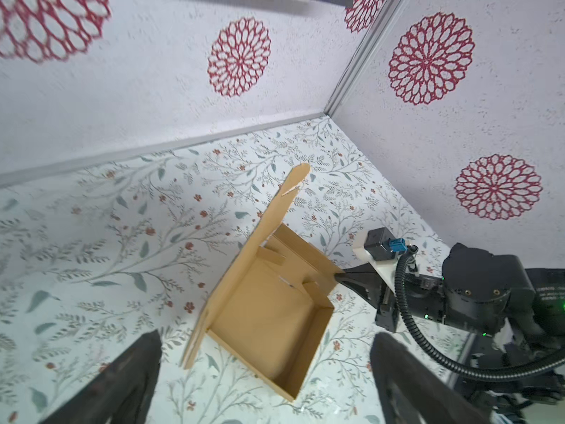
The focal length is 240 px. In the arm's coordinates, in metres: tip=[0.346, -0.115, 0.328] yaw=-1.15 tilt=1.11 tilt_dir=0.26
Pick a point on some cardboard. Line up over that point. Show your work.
Cardboard: at (267, 311)
Spot straight below the gripper: (200, 377)
Offset right in the image ≈ 0.101 m
Offset up in the image ≈ 0.094 m
Image right, in the arm's axes = (cos(yaw), sin(yaw)) = (cos(-1.15), sin(-1.15)) = (0.408, -0.913)
Image up, in the arm's axes = (-sin(yaw), cos(yaw)) = (0.913, 0.408)
Move = offset right × image right + offset up × image up = 0.101 × (0.408, -0.913) + 0.094 × (0.913, 0.408) = (0.127, -0.054) m
Target = tip + move = (0.346, -0.115) + (0.127, -0.054) = (0.473, -0.169) m
Distance to move = √(0.127² + (-0.054)²) = 0.138 m
Lined up to begin with (within 0.02 m)? 0.138 ≥ 0.02, so no
